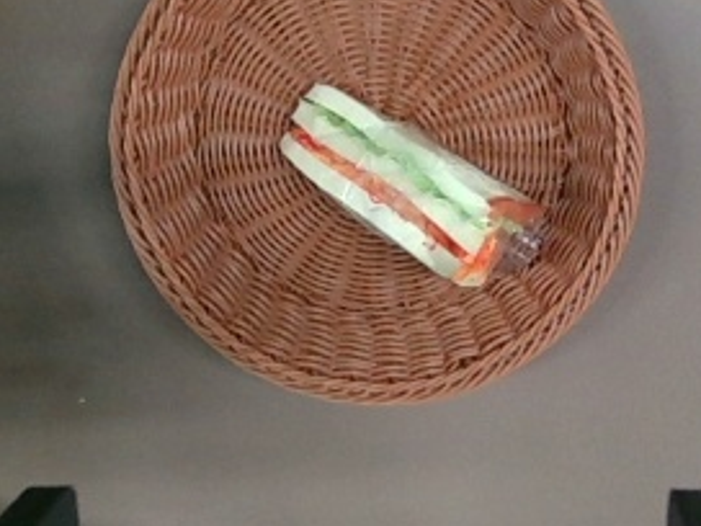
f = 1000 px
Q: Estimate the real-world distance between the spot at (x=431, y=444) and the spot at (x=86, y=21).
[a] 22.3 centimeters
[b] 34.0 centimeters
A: b
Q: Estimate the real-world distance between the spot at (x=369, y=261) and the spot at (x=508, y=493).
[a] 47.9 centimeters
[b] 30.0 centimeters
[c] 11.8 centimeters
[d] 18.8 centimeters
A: d
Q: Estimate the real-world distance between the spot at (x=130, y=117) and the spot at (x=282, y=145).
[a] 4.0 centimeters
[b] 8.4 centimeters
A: b
